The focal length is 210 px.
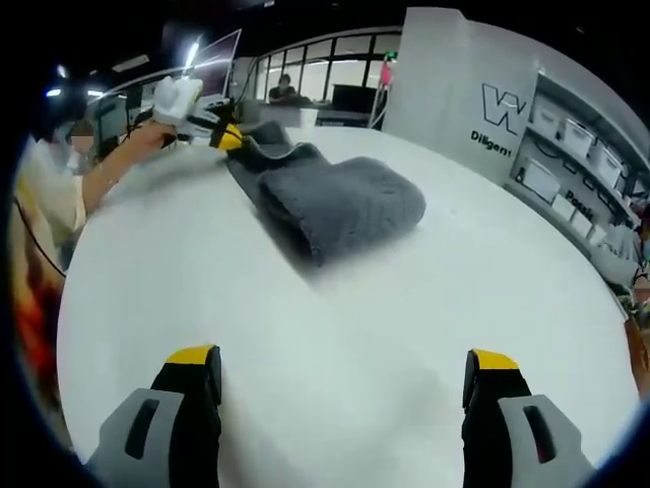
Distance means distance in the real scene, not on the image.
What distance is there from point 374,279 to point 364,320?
4.8cm

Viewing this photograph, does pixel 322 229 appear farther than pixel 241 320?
Yes

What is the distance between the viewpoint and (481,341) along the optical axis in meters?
0.153

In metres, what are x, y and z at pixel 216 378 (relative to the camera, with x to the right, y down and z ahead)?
(-0.059, 0.062, 0.081)

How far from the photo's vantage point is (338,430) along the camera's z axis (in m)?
0.095

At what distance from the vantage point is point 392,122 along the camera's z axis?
7.664 feet

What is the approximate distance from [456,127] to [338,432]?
2.729m

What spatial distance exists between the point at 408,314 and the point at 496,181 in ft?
8.280

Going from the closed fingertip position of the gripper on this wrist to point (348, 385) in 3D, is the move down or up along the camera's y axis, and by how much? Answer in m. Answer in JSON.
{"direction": "down", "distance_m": 0.030}

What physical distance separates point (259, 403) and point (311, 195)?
17.7cm

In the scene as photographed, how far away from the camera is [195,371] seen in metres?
0.069

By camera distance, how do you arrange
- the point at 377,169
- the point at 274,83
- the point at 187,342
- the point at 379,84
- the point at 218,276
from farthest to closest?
1. the point at 274,83
2. the point at 379,84
3. the point at 377,169
4. the point at 218,276
5. the point at 187,342

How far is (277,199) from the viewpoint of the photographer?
21.0 centimetres

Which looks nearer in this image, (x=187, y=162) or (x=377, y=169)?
(x=377, y=169)

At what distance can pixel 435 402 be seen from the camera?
112mm

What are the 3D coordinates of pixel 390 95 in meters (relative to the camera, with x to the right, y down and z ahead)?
(0.675, -1.999, 2.112)

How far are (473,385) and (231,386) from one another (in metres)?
0.135

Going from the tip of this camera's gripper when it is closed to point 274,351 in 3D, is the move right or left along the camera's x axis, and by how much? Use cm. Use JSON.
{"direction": "left", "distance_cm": 5.3}

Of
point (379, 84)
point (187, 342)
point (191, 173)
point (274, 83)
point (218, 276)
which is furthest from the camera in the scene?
point (274, 83)

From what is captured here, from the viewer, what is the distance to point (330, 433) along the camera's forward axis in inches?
3.68

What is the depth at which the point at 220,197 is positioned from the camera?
27.1cm

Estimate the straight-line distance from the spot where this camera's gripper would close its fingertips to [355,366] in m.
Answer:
0.021

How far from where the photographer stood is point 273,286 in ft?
0.566

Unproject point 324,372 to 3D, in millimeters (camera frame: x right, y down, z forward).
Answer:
(-8, 78, 125)

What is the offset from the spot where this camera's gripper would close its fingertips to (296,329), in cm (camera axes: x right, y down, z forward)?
(-4.1, 0.0, 1.8)

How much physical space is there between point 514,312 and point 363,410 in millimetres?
208
